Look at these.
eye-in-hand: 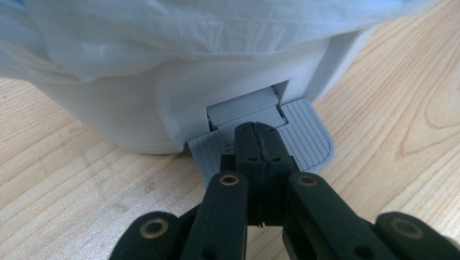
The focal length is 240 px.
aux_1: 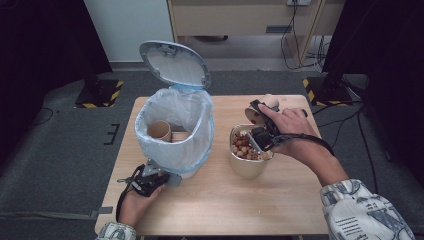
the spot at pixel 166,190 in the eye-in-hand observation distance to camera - 4.6 inches.
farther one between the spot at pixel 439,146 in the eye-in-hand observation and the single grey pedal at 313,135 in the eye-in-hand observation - The spot at pixel 439,146 in the eye-in-hand observation.
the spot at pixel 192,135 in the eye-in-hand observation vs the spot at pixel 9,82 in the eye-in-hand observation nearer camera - The spot at pixel 192,135 in the eye-in-hand observation.
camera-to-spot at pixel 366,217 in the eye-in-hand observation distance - 4.5 inches.
